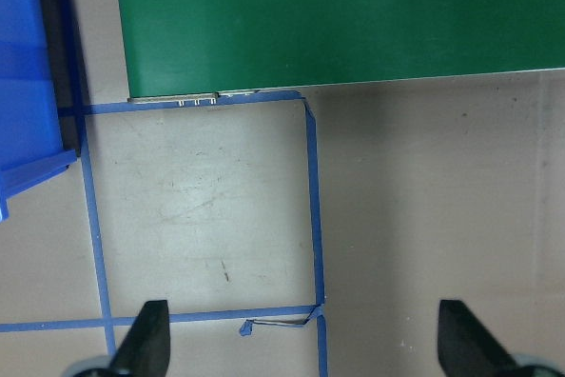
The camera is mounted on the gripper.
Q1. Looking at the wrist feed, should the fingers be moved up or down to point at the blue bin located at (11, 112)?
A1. up

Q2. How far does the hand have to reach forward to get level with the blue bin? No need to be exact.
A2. approx. 22 cm

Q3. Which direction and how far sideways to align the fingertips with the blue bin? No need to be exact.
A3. left: 23 cm

